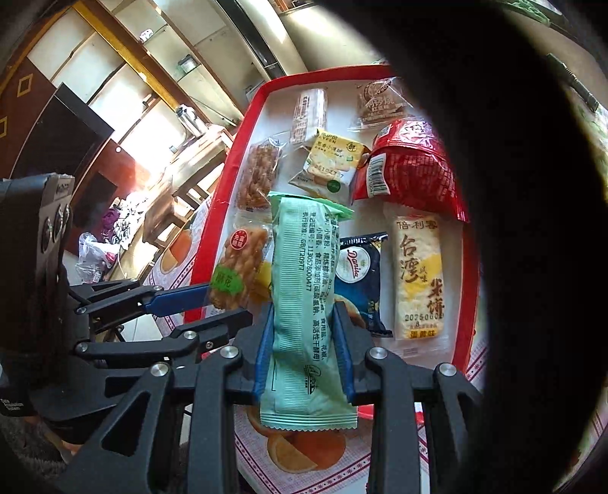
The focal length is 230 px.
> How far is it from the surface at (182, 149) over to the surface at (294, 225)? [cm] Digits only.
186.4
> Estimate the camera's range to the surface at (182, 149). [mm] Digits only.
1533
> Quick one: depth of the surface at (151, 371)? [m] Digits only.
0.060
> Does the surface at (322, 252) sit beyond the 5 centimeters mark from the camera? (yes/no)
Yes.
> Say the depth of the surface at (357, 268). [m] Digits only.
0.141
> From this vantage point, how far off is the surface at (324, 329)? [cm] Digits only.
10.1
